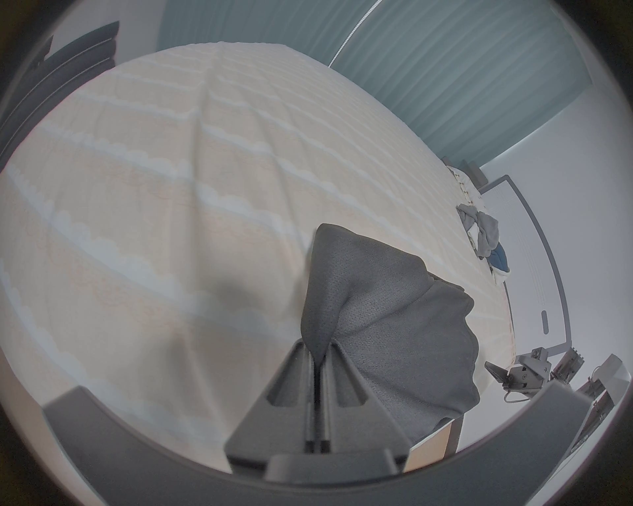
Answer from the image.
real distance point <407, 244> to point <253, 237> (millimetres)	207
point <371, 146> z distance from camera (millimetres)	307
closest to lens, point <253, 237> or point <327, 116>	point <253, 237>
measured distance point <226, 243> to point <327, 116> (millimetres)	310
depth difference (point <401, 214> farther than point <383, 232>) (millimetres)	46
point <407, 244> distance from lens (millimetres)	228
